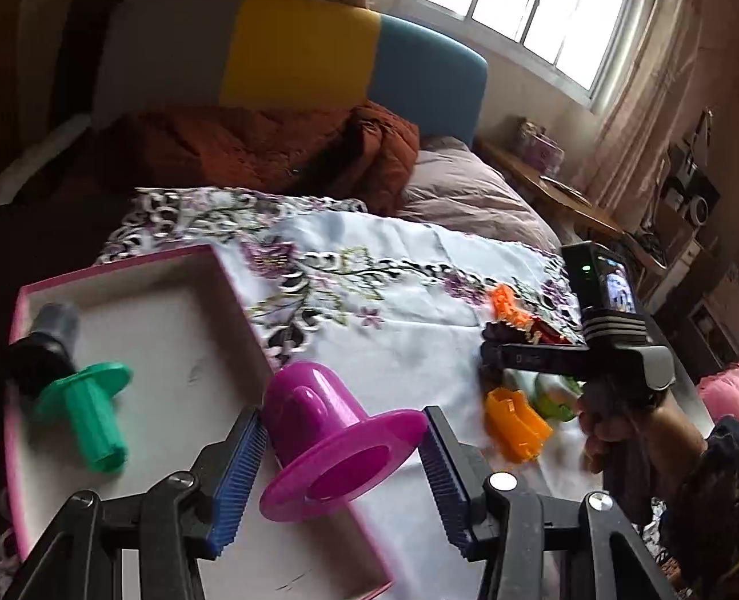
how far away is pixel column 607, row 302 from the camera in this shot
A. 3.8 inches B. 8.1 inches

B

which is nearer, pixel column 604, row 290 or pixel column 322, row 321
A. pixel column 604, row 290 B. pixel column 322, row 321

A

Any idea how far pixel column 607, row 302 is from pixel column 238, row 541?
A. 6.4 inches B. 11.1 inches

B

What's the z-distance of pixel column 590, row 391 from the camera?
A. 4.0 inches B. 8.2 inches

B

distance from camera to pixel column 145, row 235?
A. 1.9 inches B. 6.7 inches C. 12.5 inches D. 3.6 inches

C

